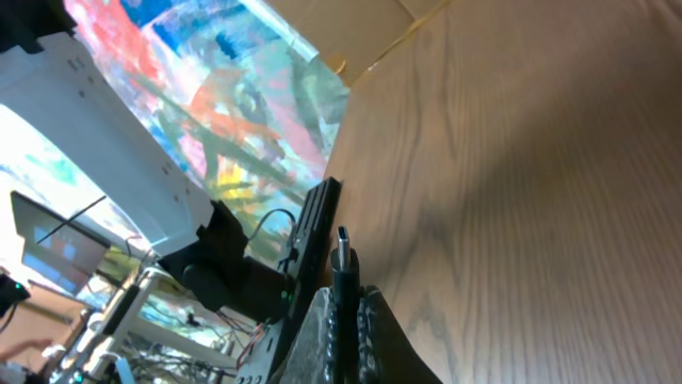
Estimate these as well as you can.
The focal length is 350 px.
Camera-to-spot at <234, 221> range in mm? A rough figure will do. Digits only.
373
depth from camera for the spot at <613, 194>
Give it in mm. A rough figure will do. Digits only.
220
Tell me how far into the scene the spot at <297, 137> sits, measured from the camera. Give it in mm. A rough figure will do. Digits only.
1011
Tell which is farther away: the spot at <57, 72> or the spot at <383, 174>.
spot at <383, 174>
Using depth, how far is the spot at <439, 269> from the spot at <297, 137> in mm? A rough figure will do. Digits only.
777
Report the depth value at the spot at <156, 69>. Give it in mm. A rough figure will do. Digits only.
933
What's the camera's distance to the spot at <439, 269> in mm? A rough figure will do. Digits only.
295
